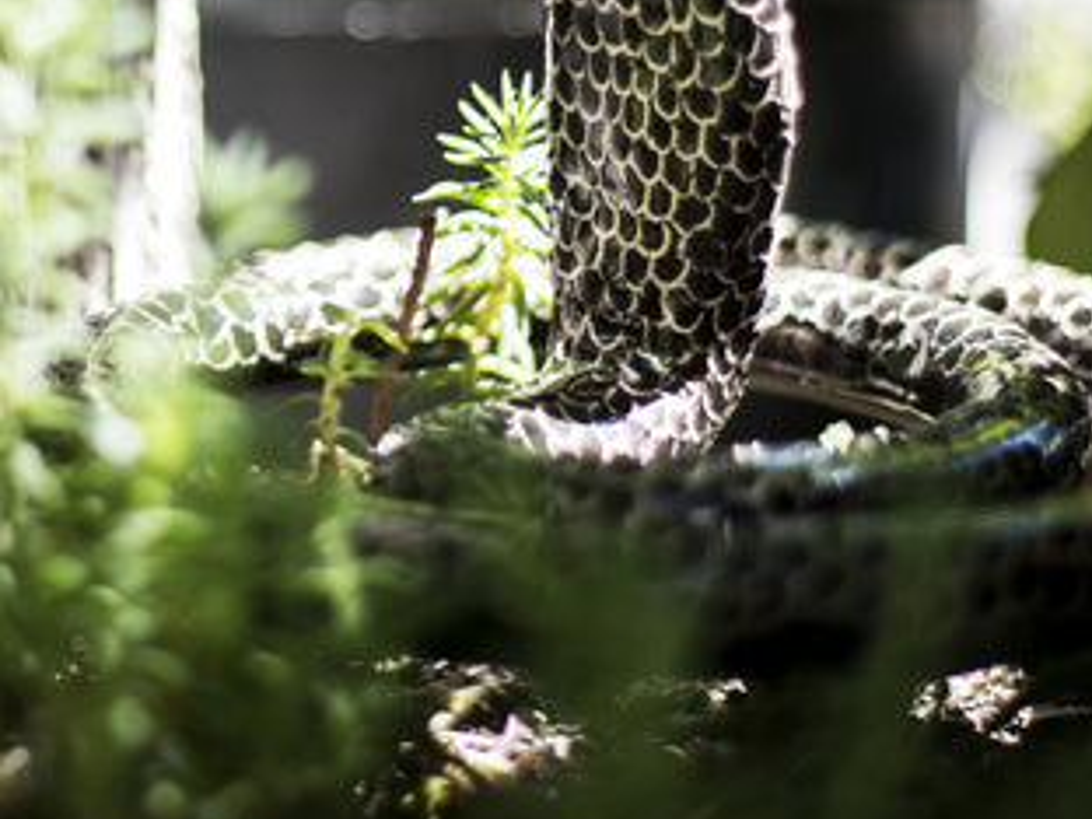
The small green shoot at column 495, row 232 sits 48.5 centimetres from the camera.
